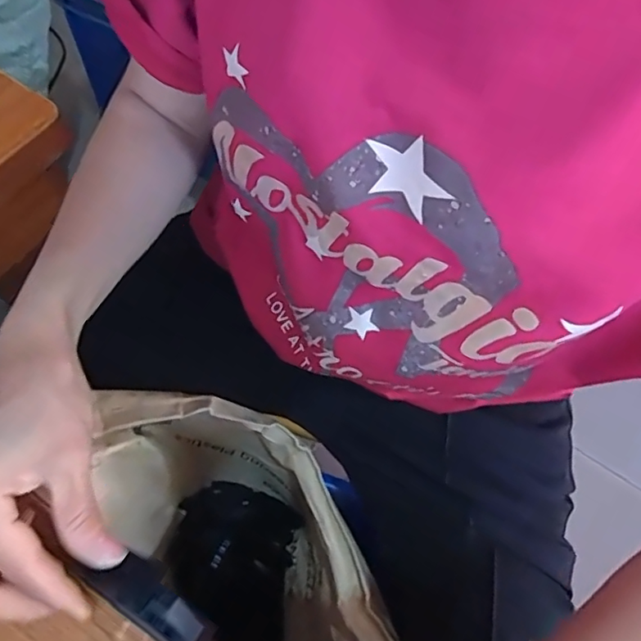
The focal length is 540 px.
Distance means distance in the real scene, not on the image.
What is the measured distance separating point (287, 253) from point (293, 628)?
16.58 inches

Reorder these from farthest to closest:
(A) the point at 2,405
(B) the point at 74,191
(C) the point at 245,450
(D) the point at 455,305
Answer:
(C) the point at 245,450, (B) the point at 74,191, (D) the point at 455,305, (A) the point at 2,405

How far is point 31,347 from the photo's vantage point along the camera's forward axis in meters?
0.24

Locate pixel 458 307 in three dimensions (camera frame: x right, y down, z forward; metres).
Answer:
(0.067, -0.007, 0.268)

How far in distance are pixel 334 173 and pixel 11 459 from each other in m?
0.18

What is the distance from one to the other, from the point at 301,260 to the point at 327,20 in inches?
5.96

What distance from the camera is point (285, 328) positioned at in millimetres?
377

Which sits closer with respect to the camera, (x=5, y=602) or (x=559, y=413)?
(x=5, y=602)

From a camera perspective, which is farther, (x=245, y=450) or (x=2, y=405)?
(x=245, y=450)

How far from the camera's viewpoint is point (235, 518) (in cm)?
61.7

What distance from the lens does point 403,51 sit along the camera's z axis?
7.36 inches

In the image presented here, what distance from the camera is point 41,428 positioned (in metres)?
0.23

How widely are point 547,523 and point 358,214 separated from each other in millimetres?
304

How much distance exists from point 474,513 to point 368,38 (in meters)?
0.33

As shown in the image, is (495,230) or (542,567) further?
(542,567)

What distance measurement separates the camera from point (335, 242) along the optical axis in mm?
281

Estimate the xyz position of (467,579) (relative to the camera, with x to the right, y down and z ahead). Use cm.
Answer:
(10.3, 18.2, 39.5)

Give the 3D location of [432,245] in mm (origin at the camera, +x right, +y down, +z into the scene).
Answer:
(49, -33, 239)

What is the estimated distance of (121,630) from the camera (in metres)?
0.26

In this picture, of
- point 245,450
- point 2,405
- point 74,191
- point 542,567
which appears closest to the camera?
point 2,405

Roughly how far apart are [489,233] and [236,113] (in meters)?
0.14

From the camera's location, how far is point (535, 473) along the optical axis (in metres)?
0.42

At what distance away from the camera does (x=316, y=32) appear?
0.630 ft
